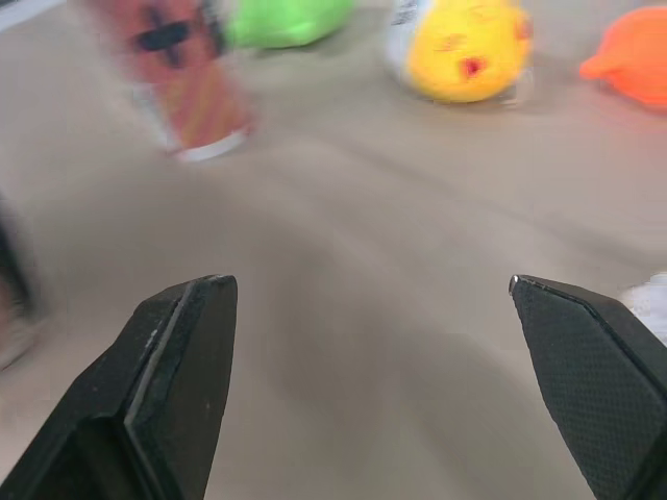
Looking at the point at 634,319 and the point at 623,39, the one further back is the point at 623,39.
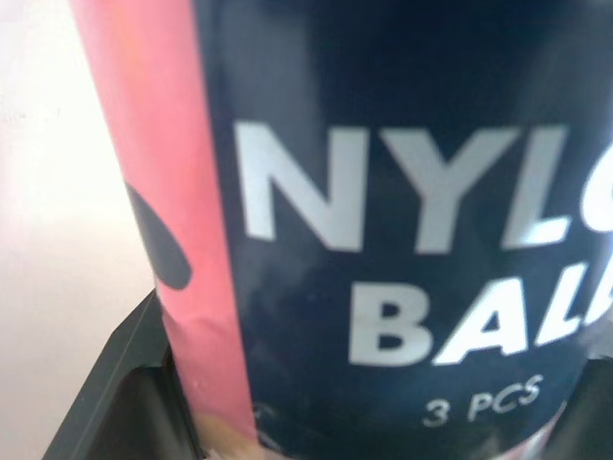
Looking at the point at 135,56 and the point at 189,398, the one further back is the point at 189,398.
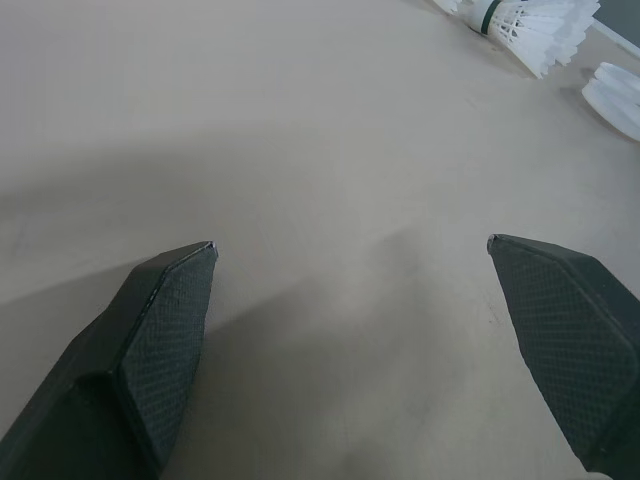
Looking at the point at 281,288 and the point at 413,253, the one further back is the point at 413,253.
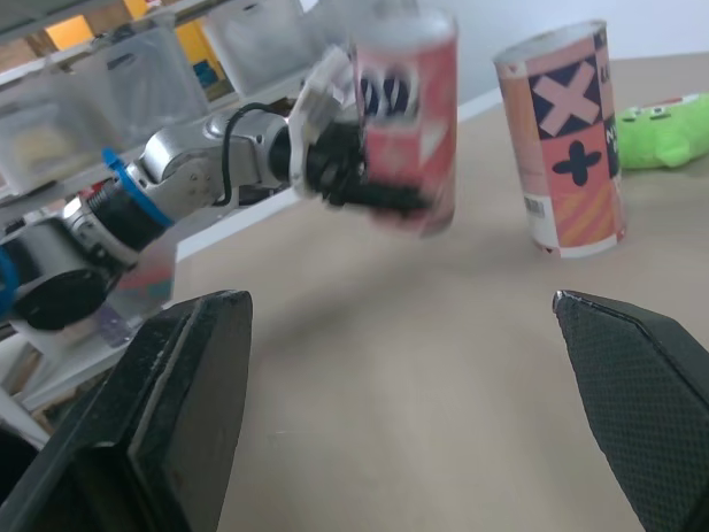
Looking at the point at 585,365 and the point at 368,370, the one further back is the point at 368,370.
